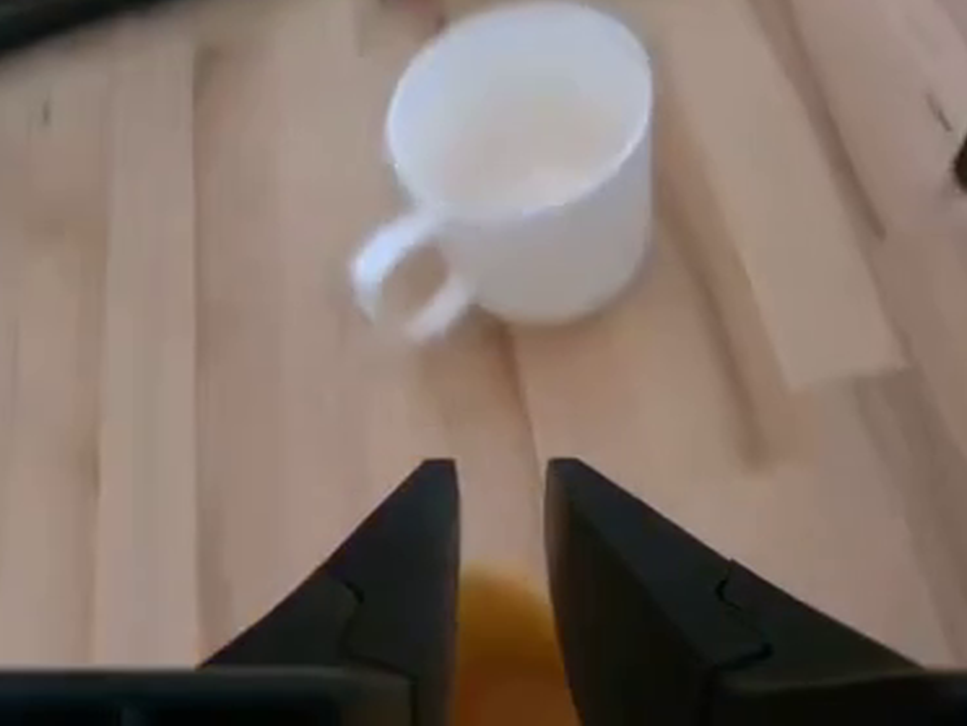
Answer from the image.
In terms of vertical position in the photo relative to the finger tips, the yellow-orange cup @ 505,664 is further down.
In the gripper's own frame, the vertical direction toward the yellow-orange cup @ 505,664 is down.
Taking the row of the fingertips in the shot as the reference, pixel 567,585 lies below it.
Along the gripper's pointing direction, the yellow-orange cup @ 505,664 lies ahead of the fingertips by 0.14 metres.
